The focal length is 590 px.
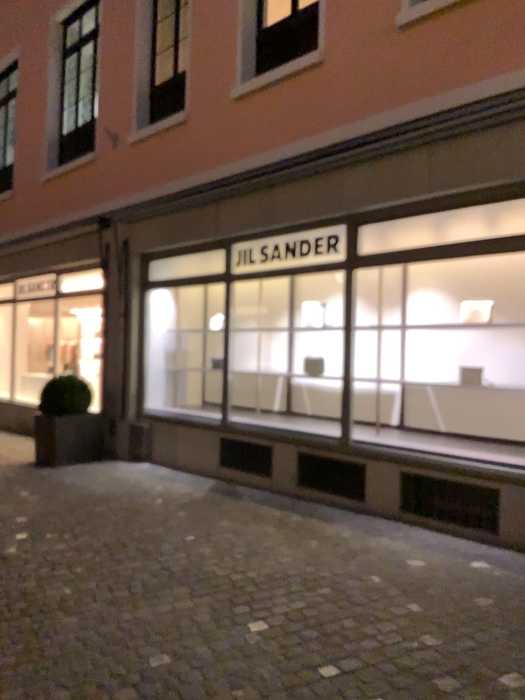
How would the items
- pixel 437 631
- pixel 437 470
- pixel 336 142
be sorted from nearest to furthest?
pixel 437 631 < pixel 437 470 < pixel 336 142

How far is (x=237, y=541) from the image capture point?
13.0 feet

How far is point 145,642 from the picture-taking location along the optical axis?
266cm

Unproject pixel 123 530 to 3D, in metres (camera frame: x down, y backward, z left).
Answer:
(1.34, -4.21, 0.99)

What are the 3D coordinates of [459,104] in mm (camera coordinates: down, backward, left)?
(-1627, -4027, -1351)

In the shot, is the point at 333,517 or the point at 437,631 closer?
the point at 437,631

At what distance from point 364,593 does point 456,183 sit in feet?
9.15

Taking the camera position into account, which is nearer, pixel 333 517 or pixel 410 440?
pixel 333 517

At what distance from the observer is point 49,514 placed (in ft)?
15.2

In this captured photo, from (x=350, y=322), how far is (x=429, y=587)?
2.33 meters

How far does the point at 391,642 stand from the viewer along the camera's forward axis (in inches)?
104

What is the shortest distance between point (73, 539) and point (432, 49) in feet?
14.2

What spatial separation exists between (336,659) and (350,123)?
3.89 m

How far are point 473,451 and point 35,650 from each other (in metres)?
3.22

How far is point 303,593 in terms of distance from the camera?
314 cm

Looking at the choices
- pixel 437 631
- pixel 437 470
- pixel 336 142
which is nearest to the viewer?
pixel 437 631

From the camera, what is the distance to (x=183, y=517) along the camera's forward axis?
4523mm

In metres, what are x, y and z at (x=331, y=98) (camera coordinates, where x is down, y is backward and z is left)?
(-2.04, -4.93, -0.58)

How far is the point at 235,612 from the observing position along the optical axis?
9.63ft

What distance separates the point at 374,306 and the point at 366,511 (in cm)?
167

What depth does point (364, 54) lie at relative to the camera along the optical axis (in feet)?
15.6

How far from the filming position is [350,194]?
15.8 ft
